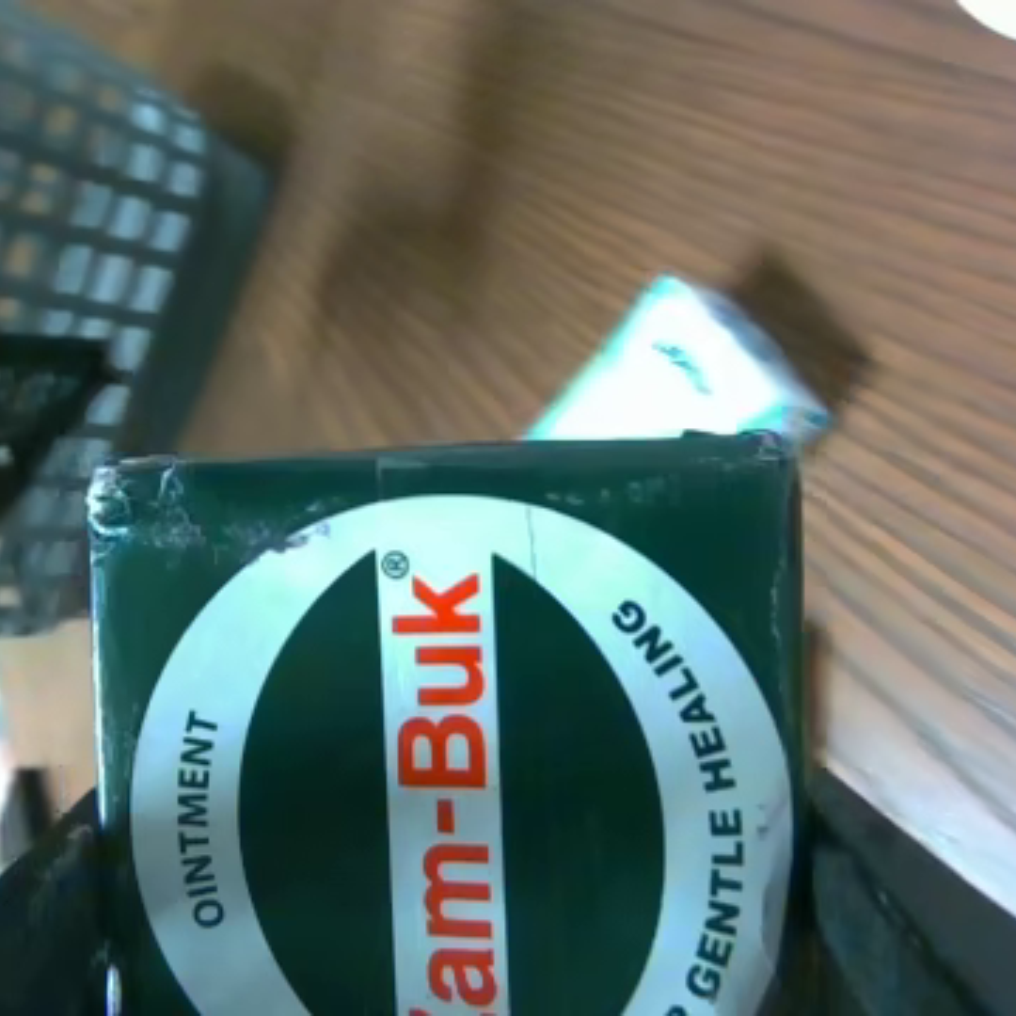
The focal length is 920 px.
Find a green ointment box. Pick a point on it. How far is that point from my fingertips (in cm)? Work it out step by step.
Where the fingertips would meet: at (410, 840), depth: about 9.5 cm
Green ointment box: at (450, 738), depth: about 7.4 cm
Forward = object depth - fingertip depth = 7.4 - 9.5 = -2.1 cm
Right of the fingertips: about 0.3 cm
Down from the fingertips: about -1.6 cm
Total distance = sqrt(forward^2 + right^2 + down^2) = sqrt((-2.1)^2 + 0.3^2 + (-1.6)^2) = 2.7 cm
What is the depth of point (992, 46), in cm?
20.7
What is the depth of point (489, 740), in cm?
7.4
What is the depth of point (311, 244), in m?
0.461
